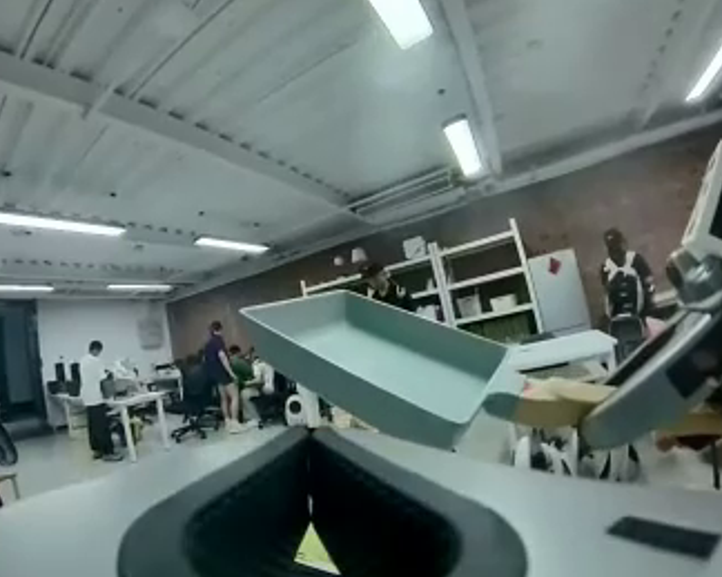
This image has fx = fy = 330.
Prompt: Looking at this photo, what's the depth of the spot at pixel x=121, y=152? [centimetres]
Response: about 215.9 centimetres

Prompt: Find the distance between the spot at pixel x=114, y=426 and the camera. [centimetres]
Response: about 378.5 centimetres

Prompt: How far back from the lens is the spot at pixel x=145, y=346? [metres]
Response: about 4.961 metres

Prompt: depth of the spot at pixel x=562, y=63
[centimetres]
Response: about 240.9 centimetres

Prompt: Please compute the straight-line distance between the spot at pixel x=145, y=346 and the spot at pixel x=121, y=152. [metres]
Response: about 3.920 metres

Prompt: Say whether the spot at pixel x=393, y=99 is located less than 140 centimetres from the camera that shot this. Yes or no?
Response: no

